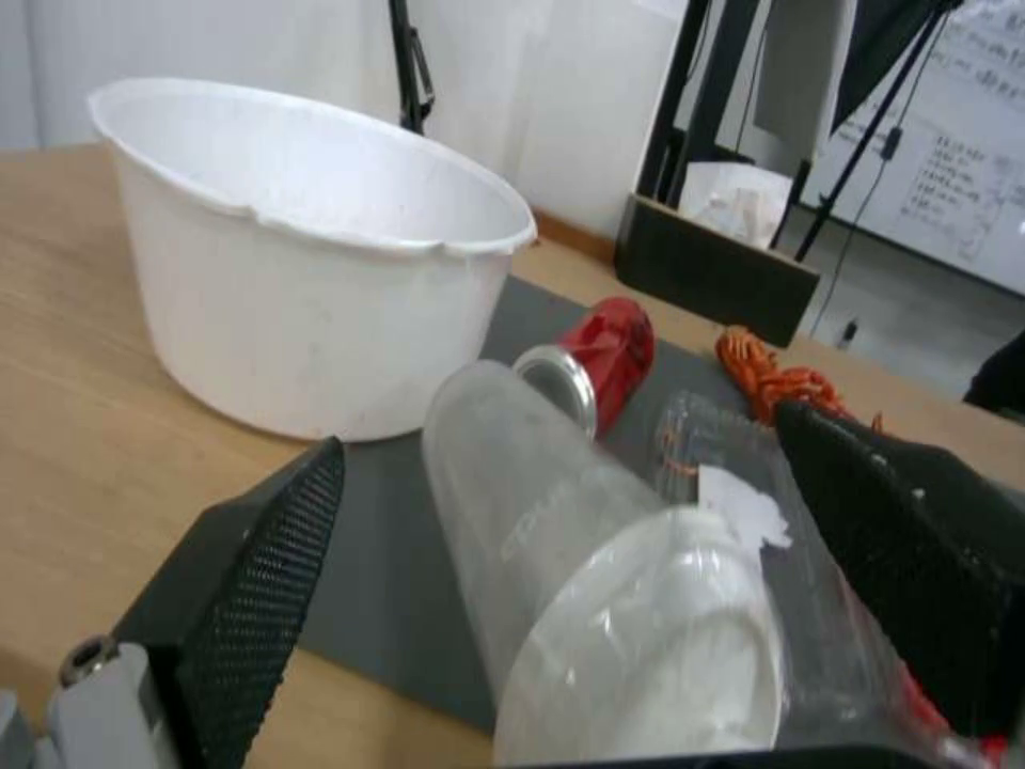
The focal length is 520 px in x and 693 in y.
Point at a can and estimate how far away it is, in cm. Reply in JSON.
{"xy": [598, 346], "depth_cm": 31.5}
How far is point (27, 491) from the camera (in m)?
0.20
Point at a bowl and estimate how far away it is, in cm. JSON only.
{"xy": [310, 278], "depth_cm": 21.1}
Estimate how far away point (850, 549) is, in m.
0.09
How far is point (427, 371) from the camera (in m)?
0.26
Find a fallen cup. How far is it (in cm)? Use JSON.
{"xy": [598, 578], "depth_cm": 12.5}
